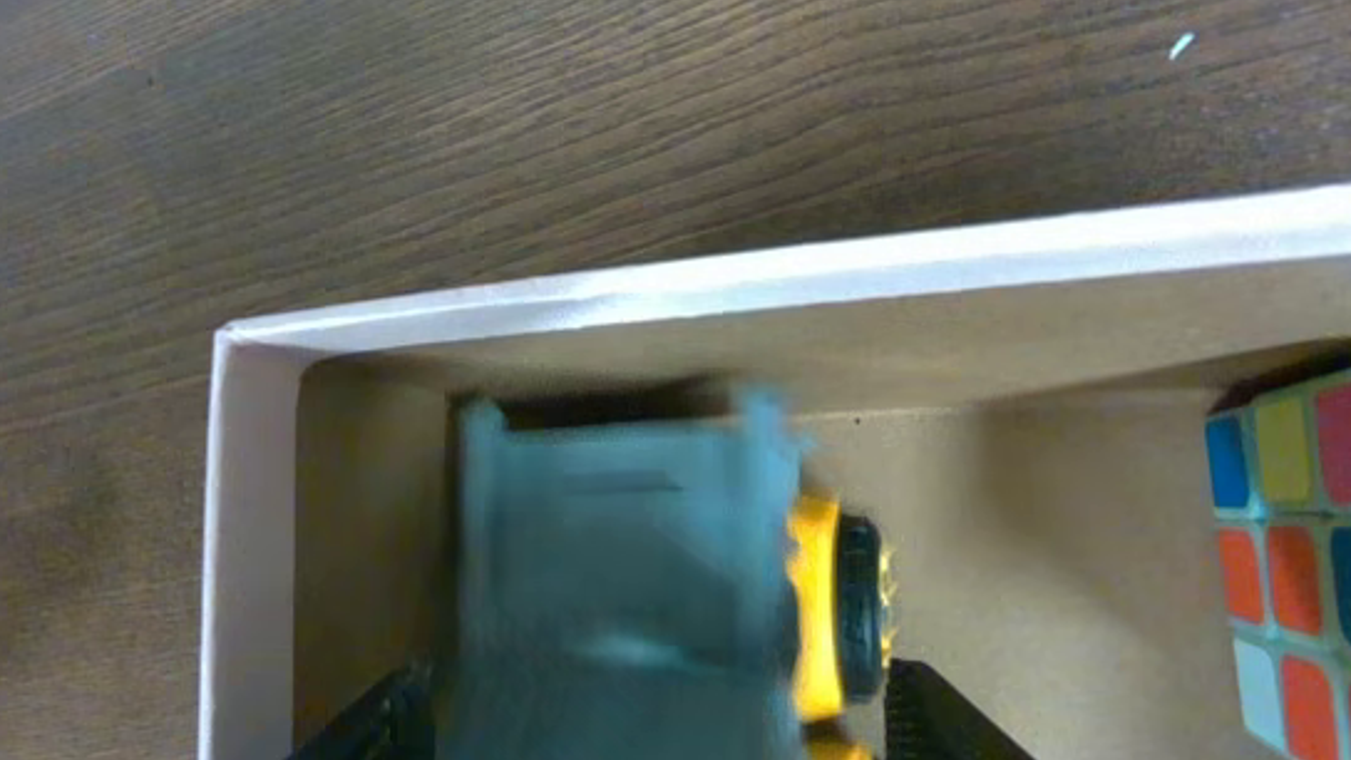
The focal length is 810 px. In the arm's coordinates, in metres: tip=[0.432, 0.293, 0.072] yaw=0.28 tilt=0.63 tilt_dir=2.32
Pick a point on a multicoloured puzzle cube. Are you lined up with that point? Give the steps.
Multicoloured puzzle cube: pixel (1324, 450)
Spot straight below the gripper: (666, 687)
Error right in the image ≈ 0.085 m
Error up in the image ≈ 0.031 m
Image right, in the arm's axes = (cos(yaw), sin(yaw)) = (cos(0.28), sin(0.28)) = (0.961, 0.276)
Image up, in the arm's axes = (-sin(yaw), cos(yaw)) = (-0.276, 0.961)
Move = error right × image right + error up × image up = 0.085 × (0.961, 0.276) + 0.031 × (-0.276, 0.961) = (0.073, 0.053) m
Target = tip + move = (0.432, 0.293) + (0.073, 0.053) = (0.505, 0.346) m
Distance to move = √(0.073² + 0.053²) = 0.090 m
Lined up (within 0.02 m)? 0.090 ≥ 0.02, so no
